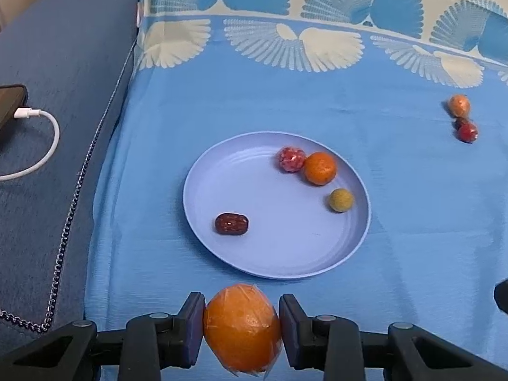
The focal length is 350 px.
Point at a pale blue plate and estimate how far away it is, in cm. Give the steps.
Location: (295, 238)
Opposite edges: (183, 205), (369, 205)
Apparent size = 369 - 183 = 186 px
Real size ~ 19.8 cm
Depth = focal length * real size / apparent size = 350 * 19.8 / 186 = 37.3 cm
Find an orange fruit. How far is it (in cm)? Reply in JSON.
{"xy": [242, 328], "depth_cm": 12.6}
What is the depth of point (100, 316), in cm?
28.8
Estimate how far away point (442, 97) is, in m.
0.536
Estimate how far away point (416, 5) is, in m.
0.584
